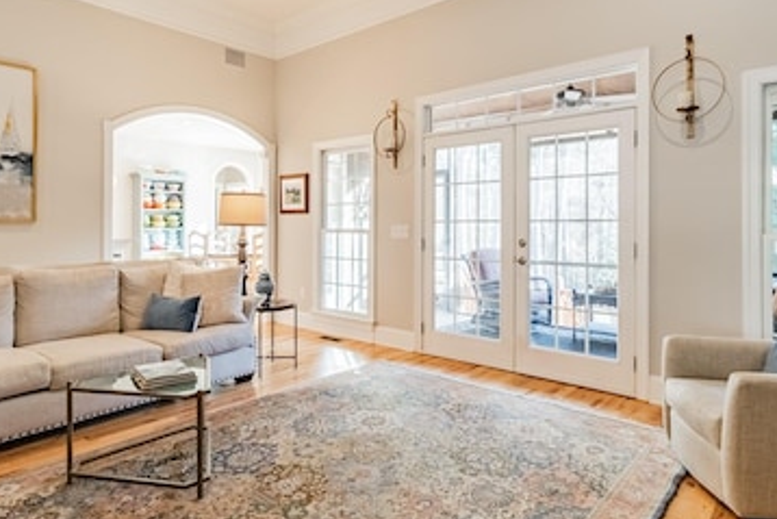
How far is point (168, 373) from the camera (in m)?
2.473
